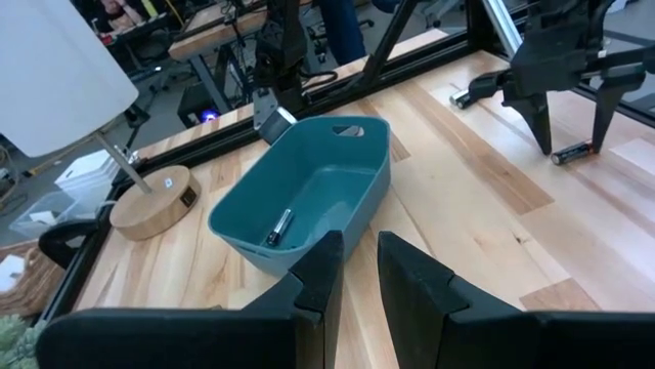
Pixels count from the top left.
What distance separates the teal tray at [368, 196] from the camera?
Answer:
~34.3 cm
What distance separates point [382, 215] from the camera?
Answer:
~37.7 cm
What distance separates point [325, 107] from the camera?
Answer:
~60.3 cm
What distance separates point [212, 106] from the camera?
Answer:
~200.7 cm
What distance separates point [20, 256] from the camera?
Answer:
~185.4 cm
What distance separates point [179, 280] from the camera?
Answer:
~40.5 cm
